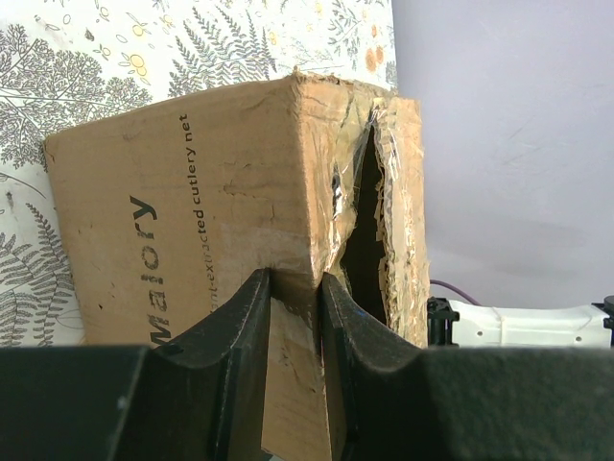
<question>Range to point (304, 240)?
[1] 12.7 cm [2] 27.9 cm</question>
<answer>1</answer>
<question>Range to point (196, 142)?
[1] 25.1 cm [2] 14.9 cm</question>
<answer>2</answer>
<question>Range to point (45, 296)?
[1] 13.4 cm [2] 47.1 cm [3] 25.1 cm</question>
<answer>3</answer>
